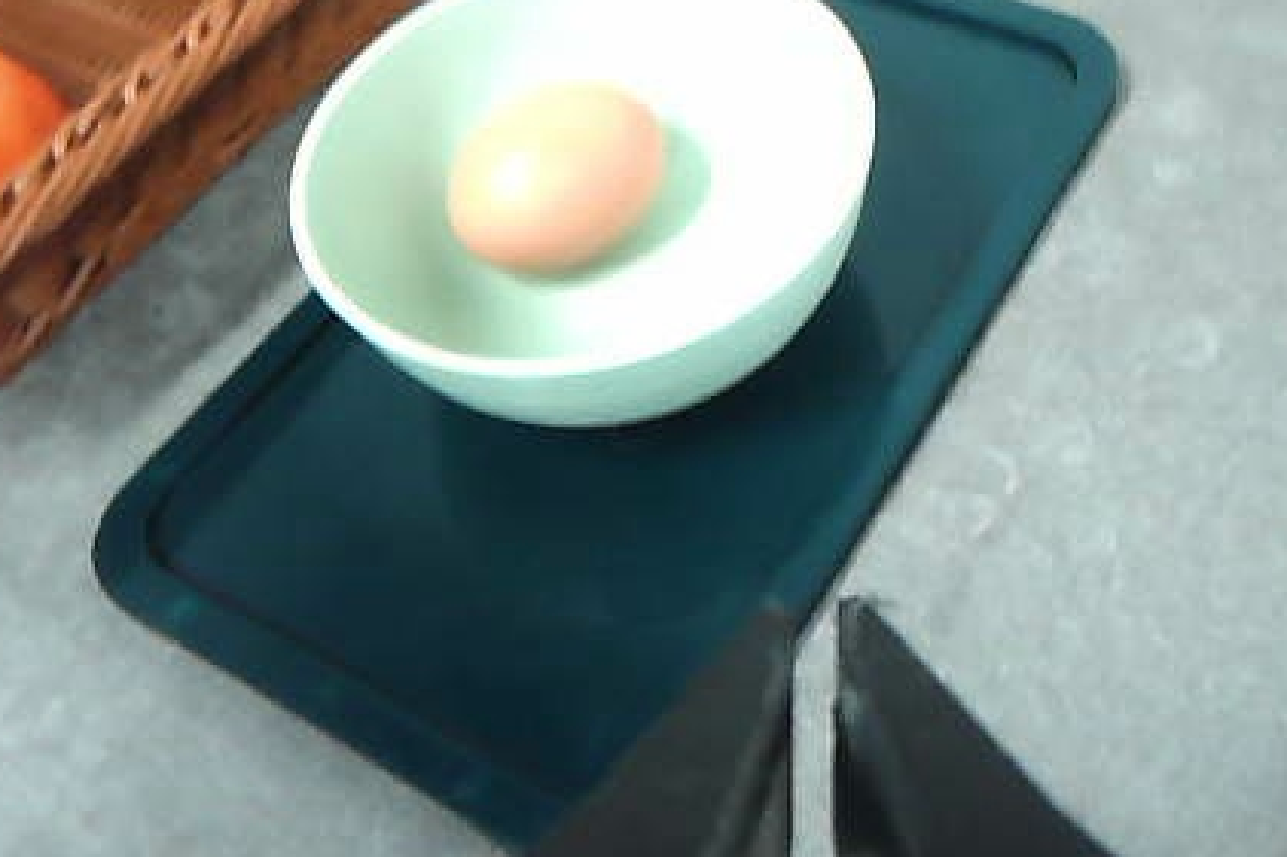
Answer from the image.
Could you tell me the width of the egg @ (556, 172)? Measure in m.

0.054 m

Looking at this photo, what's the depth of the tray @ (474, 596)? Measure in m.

0.312 m

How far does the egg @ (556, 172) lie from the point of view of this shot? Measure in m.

0.338 m

